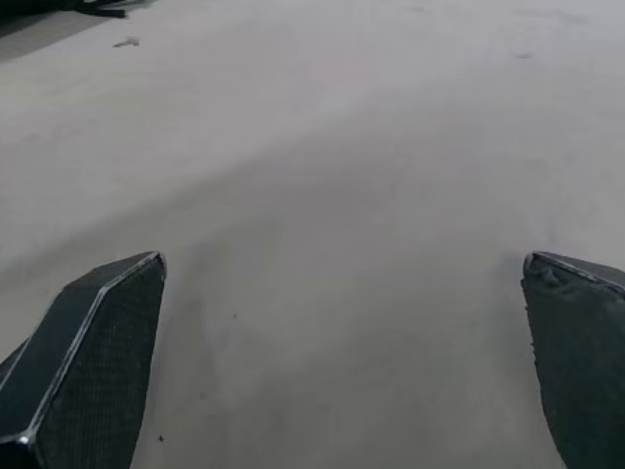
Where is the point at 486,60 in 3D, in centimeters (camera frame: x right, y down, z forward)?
(5.1, -5.1, 16.1)

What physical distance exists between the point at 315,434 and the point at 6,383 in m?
0.051

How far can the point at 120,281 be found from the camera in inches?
3.13

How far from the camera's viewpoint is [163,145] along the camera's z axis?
0.472ft

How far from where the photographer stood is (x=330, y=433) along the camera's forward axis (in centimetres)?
9.3

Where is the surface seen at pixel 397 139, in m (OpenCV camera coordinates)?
(0.022, -0.024, 0.140)

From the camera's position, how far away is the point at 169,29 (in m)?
0.184

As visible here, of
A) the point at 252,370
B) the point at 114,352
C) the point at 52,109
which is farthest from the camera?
the point at 52,109

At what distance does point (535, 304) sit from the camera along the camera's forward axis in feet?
0.319

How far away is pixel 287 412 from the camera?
9.6cm

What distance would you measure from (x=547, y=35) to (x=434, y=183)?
0.250 feet

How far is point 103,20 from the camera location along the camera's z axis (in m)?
0.192

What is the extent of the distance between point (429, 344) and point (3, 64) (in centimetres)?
16.4

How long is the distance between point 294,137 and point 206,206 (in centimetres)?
3.2

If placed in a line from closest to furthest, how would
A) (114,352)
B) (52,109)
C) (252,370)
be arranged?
1. (114,352)
2. (252,370)
3. (52,109)

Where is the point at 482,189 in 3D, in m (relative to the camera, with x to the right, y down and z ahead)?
(0.039, -0.010, 0.127)

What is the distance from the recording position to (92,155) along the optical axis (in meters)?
0.143

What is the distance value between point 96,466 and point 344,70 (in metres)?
0.127

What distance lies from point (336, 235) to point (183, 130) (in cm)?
5.7

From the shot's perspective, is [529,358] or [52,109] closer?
[529,358]

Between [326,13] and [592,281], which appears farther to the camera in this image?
[326,13]

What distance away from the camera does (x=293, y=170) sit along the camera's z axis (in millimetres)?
130

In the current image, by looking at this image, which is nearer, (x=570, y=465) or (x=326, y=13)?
(x=570, y=465)
